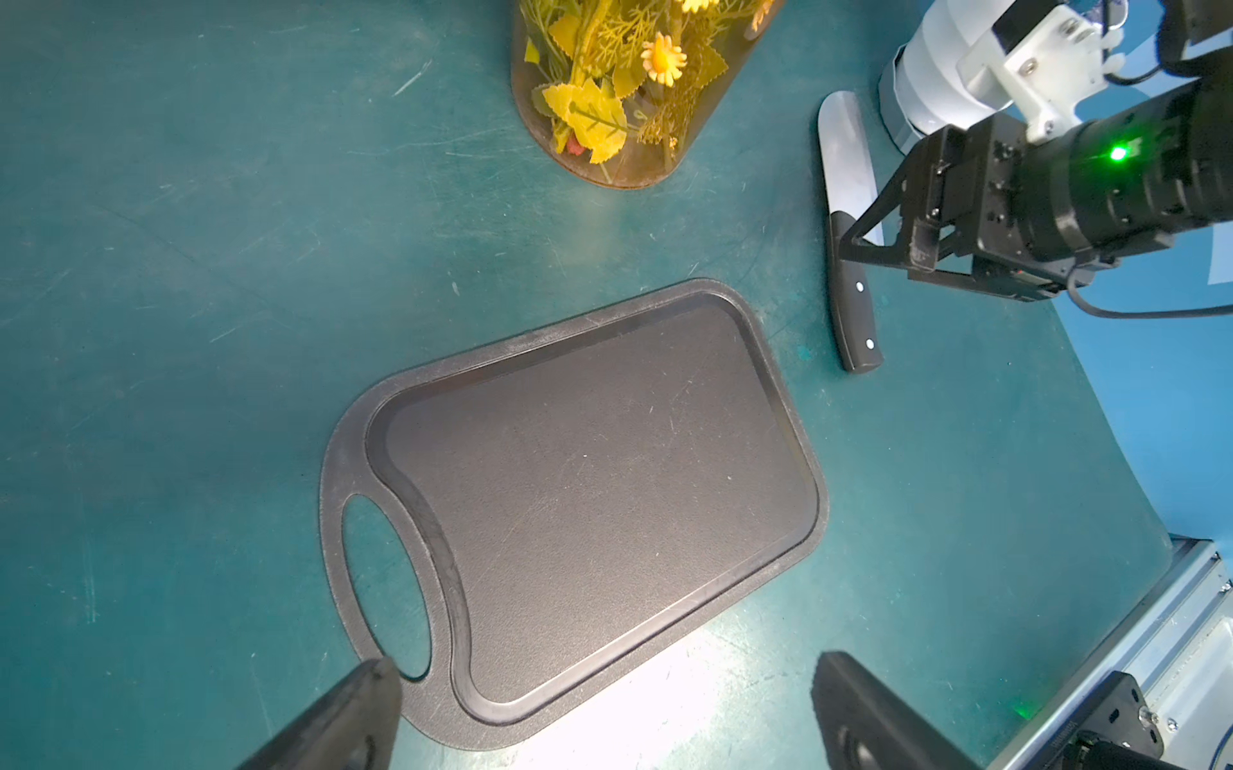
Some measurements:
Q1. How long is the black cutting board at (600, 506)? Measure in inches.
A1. 12.2 inches

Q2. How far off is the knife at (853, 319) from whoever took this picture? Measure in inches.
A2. 13.3 inches

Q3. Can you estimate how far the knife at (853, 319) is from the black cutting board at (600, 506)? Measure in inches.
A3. 9.5 inches

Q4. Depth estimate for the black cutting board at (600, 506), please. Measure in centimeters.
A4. 27.0 centimeters

